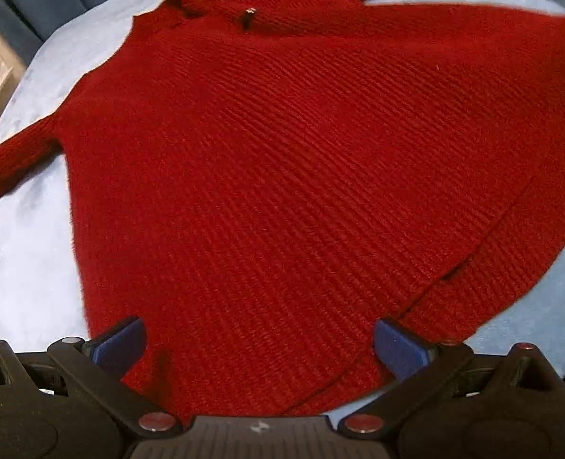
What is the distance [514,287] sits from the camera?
15.6 centimetres

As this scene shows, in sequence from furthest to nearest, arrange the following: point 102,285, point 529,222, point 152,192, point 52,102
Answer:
point 52,102 → point 152,192 → point 102,285 → point 529,222

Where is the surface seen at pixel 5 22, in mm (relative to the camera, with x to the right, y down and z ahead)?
(-1002, -774, 824)

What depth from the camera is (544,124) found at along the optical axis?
198 mm

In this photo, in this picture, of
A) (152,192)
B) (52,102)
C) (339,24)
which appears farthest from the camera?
(52,102)

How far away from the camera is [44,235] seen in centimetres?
27.0

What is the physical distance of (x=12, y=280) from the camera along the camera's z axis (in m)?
0.247

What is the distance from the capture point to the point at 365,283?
0.173 meters

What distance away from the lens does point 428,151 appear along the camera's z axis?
0.214 meters

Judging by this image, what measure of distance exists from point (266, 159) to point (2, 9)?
1.359m

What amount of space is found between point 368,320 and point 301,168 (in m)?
0.109

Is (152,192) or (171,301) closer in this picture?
(171,301)

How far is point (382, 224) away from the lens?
0.192m

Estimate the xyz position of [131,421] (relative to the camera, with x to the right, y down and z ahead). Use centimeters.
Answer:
(-2.9, 3.8, 5.8)

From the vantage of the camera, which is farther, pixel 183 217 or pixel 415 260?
pixel 183 217

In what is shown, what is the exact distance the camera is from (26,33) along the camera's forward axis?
90.4 cm

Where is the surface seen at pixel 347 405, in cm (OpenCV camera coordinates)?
(3.0, 7.9, 14.4)

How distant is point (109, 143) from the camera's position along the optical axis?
11.73 inches

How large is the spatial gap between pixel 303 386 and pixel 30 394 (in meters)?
0.119

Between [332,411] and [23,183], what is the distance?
41.4 cm

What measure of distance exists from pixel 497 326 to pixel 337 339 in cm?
8.5

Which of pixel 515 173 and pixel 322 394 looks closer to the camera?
pixel 322 394

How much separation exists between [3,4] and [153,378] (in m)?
1.426
